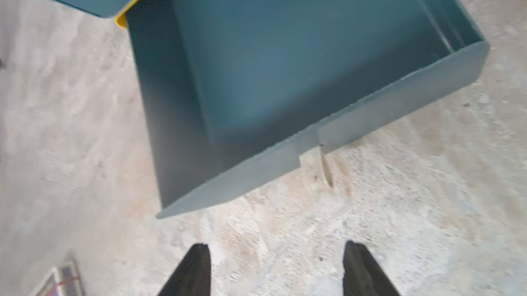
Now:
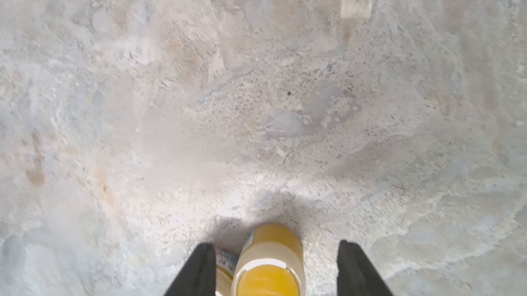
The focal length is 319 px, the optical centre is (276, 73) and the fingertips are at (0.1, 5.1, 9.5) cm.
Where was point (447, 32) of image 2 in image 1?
[433, 155]
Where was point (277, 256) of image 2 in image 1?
out of view
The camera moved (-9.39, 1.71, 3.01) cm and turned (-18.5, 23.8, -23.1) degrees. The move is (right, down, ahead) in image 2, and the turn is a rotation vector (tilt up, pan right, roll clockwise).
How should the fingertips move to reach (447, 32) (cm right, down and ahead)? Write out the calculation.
In image 1: (433, 155)
Lens distortion: small
Without the rotation = (433, 155) rotated by (18.5, -23.8, 23.1) degrees = (270, 72)
Disparity in x = 270 - 447 = -177 px
Pixels from centre = 270 - 276 = -6 px
Depth = (focal length * move right - pixels from centre * move ahead) / disparity = (319 * (-9.39) - (-6) * 3.01) / (-177) = (-2995.41 - (-18.06)) / (-177) = -2977.35 / (-177) = 16.8 cm
Right of the camera: about 9.1 cm
Down from the camera: about -2.0 cm
From the fingertips = (right, down, depth) - fingertips = (9.1, -2.0, 16.8) - (0.1, 5.1, 9.5) = (9.0, -7.1, 7.3) cm
Would the fingertips close on that exact spot? no
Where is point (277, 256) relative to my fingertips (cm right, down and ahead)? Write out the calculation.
In image 1: out of view, so can't triangulate
Estimated depth: about 14.7 cm
Right of the camera: about 0.1 cm
Down from the camera: about 7.9 cm
From the fingertips = (right, down, depth) - fingertips = (0.1, 7.9, 14.7) - (0.1, 5.1, 9.5) = (0.0, 2.8, 5.2) cm
Would the fingertips close on that exact spot? no
